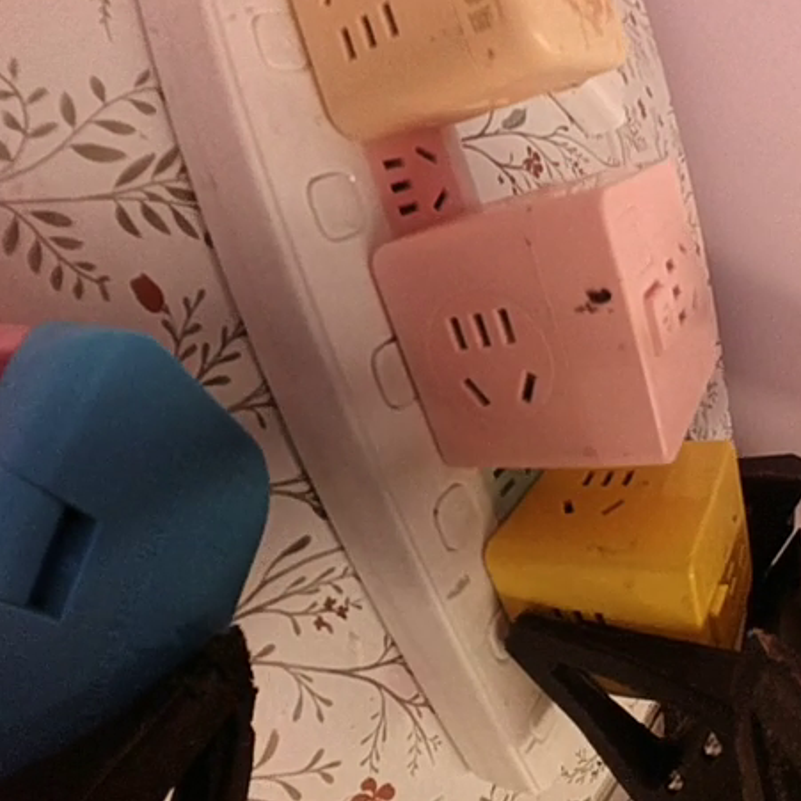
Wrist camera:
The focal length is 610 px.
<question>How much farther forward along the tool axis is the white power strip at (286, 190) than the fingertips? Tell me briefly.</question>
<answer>5.9 centimeters along the approach axis.</answer>
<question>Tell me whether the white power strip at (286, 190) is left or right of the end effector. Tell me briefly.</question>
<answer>That's left.</answer>
